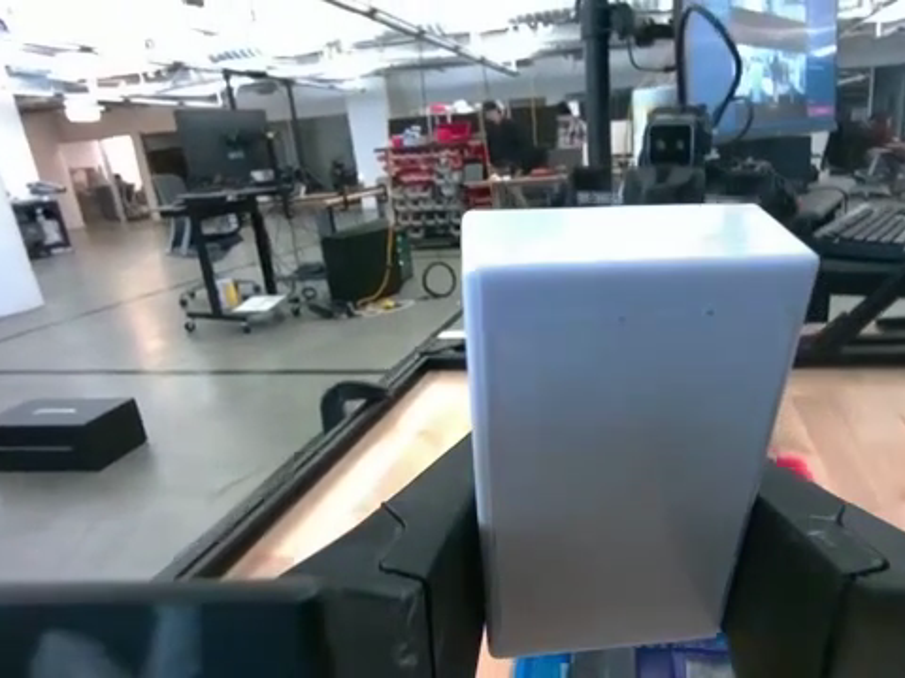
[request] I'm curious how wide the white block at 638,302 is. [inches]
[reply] Roughly 1.3 inches.
